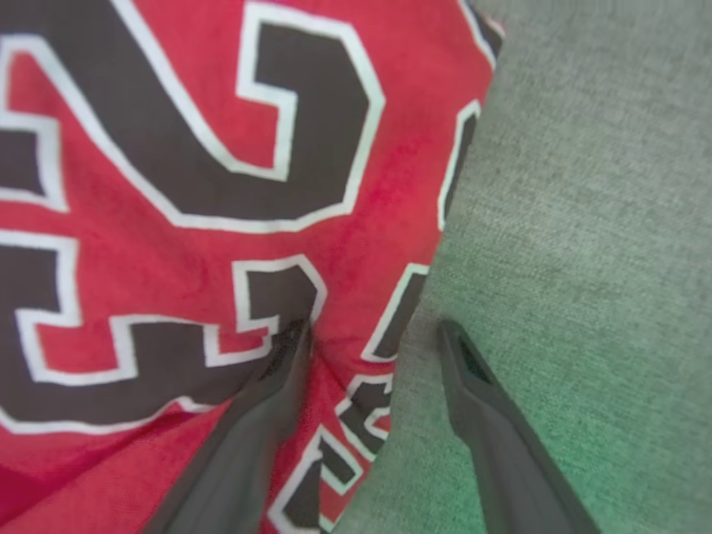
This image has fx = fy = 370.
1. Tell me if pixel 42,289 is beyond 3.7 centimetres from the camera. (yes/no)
yes
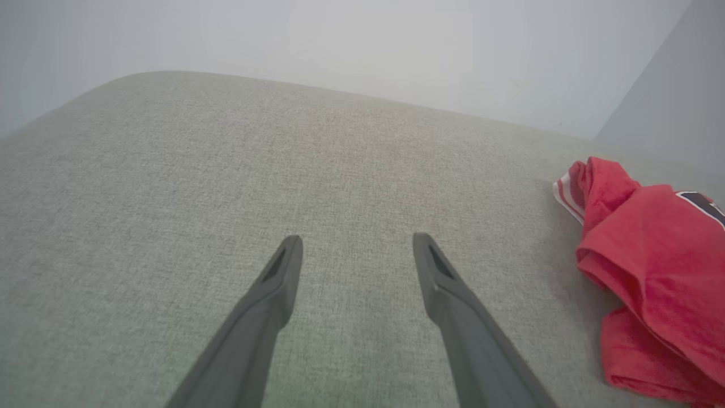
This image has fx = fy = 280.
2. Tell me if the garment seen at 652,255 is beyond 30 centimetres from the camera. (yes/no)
no
